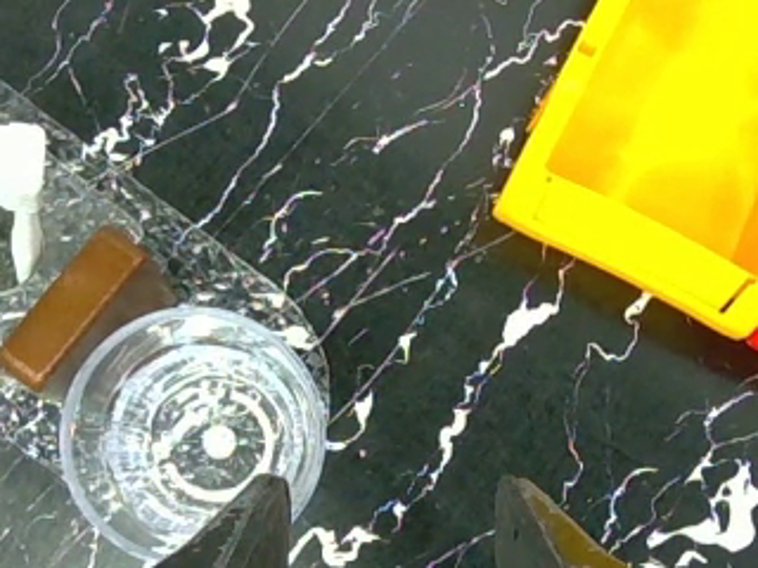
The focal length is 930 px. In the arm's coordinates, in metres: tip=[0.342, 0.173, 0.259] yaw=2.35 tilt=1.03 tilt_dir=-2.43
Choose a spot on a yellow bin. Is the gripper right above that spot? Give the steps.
Yellow bin: pixel (707, 136)
Spot straight below the gripper: (340, 523)
Gap right in the picture ≈ 0.167 m
Gap up in the picture ≈ 0.176 m
Picture right, in the arm's axes = (cos(yaw), sin(yaw)) = (cos(2.35), sin(2.35)) = (-0.703, 0.711)
Picture up, in the arm's axes = (-sin(yaw), cos(yaw)) = (-0.711, -0.703)
Move = gap right · picture right + gap up · picture up = 0.167 · (-0.703, 0.711) + 0.176 · (-0.711, -0.703) = (-0.243, -0.005) m
Goal = tip + move = (0.342, 0.173) + (-0.243, -0.005) = (0.099, 0.168) m
Length of the move = √((-0.243)² + (-0.005)²) = 0.243 m
Lined up (within 0.02 m)? 0.243 ≥ 0.02, so no
